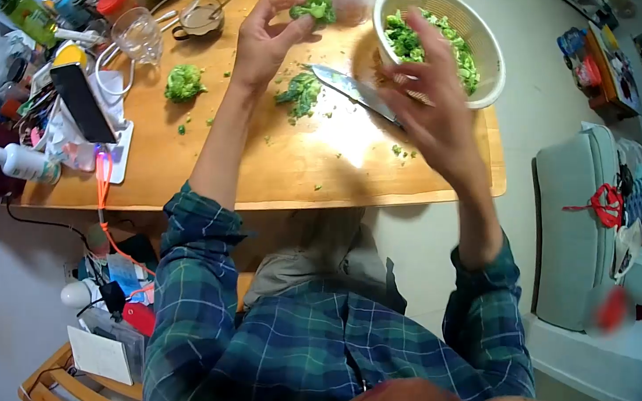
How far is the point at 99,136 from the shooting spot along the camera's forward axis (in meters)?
0.315

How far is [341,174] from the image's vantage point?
397 millimetres

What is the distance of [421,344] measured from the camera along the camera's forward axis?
0.319 m

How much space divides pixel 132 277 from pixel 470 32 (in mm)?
983

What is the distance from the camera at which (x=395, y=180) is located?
1.349 ft

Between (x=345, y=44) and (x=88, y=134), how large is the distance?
462 millimetres

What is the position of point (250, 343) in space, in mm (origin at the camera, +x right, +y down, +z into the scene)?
(-74, 162, 267)

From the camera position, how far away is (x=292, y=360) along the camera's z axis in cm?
26.2

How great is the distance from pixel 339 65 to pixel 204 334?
0.424 metres

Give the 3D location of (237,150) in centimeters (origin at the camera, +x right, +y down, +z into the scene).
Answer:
(-10.2, -6.1, 32.0)

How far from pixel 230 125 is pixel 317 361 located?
29.0 centimetres

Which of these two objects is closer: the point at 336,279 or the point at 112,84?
the point at 112,84

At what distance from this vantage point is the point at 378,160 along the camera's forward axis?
0.406m

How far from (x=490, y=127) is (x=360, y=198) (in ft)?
0.978

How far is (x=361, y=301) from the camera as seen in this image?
439mm

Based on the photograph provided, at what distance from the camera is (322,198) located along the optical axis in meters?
0.397

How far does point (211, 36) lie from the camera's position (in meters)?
0.379

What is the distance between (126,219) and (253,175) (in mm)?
876

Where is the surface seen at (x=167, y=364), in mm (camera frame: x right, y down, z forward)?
(-136, 157, 189)

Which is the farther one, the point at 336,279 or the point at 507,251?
the point at 336,279
